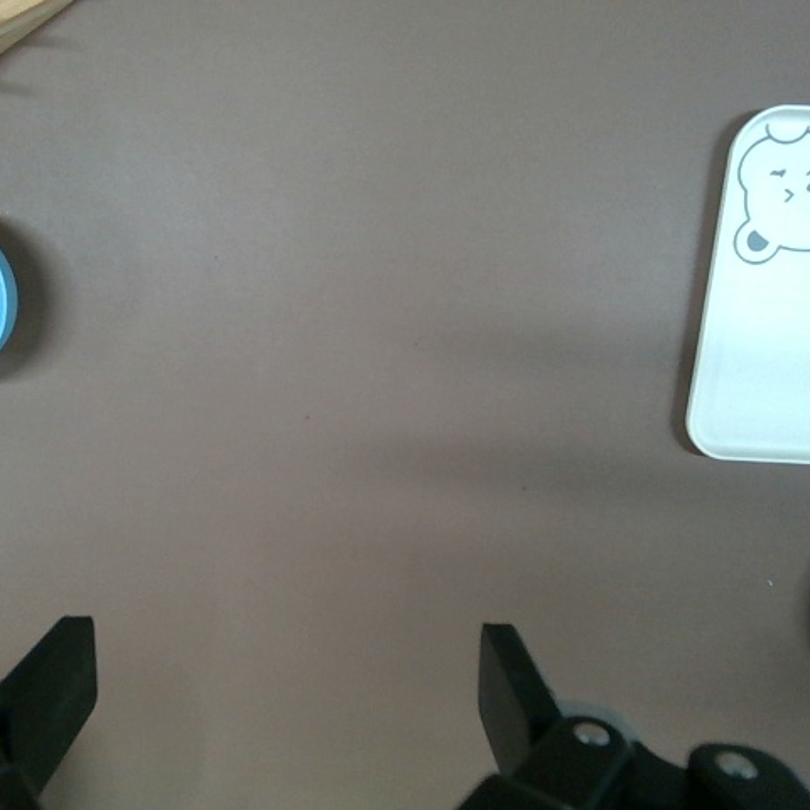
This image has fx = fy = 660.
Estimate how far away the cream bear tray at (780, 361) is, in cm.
50.7
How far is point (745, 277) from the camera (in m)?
0.503
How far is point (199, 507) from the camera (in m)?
0.559
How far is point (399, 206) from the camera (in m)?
0.505
